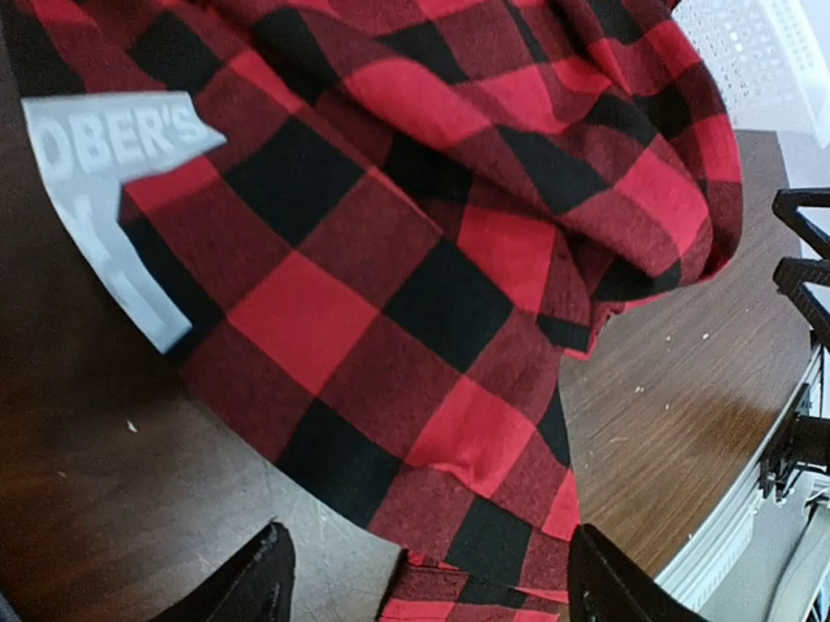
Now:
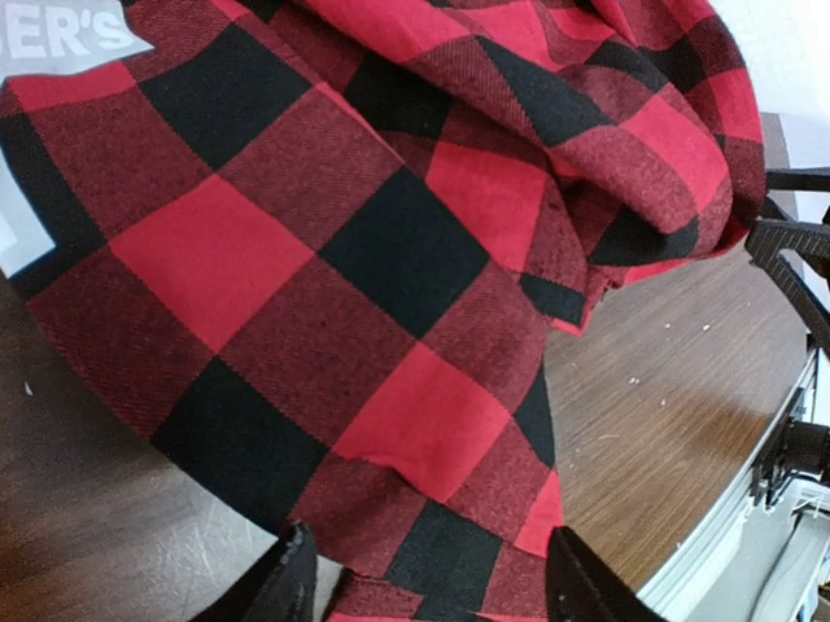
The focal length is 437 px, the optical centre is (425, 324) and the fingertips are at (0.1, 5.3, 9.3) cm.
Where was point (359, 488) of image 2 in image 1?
[426, 489]
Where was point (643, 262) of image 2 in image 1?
[638, 296]
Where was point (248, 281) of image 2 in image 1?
[333, 338]
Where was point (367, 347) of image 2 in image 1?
[425, 382]
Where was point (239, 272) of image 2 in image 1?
[325, 331]
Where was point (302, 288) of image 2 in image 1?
[374, 340]
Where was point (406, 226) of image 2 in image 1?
[448, 285]
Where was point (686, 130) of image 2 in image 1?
[672, 180]
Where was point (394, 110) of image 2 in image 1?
[428, 178]
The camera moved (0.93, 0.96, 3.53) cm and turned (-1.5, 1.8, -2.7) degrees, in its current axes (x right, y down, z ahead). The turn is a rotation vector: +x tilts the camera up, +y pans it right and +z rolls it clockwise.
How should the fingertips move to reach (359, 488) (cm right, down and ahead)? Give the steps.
Same point in image 1: (426, 489)
Lens distortion: small
Without the rotation = (426, 489) rotated by (1.5, -1.8, 2.7) degrees = (405, 476)
Parallax in x = 405 - 359 = 46 px
Pixels from centre = 405 - 425 = -20 px
Depth = (focal length × move right - pixels from centre × move ahead) / parallax = (437 × 0.93 - (-20) × 3.53) / 46 = (406.41 - (-70.6)) / 46 = 477.01 / 46 = 10.4 cm
Right of the camera ≈ -1.7 cm
Down from the camera ≈ 4.1 cm
Offset = (right, down, depth) - fingertips = (-1.7, 4.1, 10.4) - (0.1, 5.3, 9.3) = (-1.8, -1.2, 1.1) cm
If I closed now, would that point be between the fingertips? maybe
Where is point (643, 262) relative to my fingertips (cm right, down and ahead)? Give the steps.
Same point in image 1: (638, 296)
Lens distortion: too large to triangulate
Estimated depth ≈ 13.5 cm
Right of the camera ≈ 7.4 cm
Down from the camera ≈ -2.1 cm
Offset = (right, down, depth) - fingertips = (7.4, -2.1, 13.5) - (0.1, 5.3, 9.3) = (7.3, -7.4, 4.2) cm
If I closed now, would that point be between the fingertips? no
